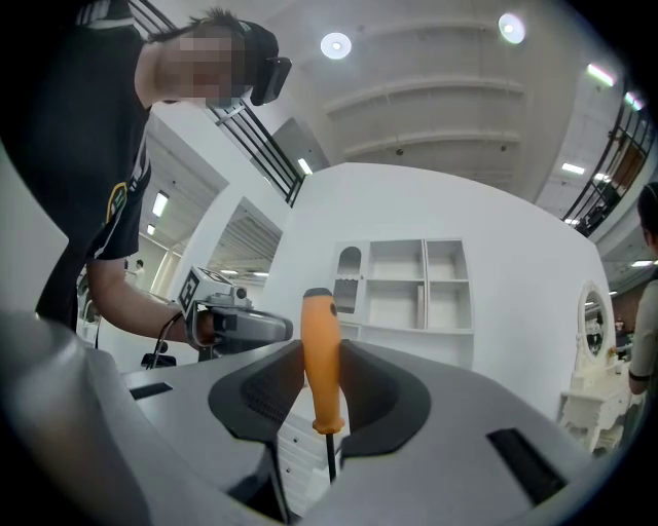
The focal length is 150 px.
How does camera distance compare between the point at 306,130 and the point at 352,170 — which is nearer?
the point at 352,170

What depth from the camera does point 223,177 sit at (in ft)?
4.286

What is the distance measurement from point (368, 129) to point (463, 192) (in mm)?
3624

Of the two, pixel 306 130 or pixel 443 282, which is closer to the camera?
pixel 443 282

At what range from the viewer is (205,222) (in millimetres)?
1214

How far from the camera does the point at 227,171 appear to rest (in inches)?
52.50

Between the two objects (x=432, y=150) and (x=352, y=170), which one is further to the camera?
(x=432, y=150)

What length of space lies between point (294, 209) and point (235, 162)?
1.063m

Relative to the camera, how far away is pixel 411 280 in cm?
95.2

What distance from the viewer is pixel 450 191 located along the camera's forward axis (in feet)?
4.395

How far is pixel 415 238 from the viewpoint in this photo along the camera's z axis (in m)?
1.062

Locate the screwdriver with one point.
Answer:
(318,354)

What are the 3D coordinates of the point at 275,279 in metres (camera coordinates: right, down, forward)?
(-0.634, 0.194, 1.776)

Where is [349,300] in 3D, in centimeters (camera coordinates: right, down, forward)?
(14.7, 26.5, 109.2)

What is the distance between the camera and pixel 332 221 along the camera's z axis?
1810 millimetres

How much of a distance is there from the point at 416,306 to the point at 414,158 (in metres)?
4.670

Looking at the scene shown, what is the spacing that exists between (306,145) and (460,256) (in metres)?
4.353

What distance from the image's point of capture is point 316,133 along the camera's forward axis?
320.1 cm
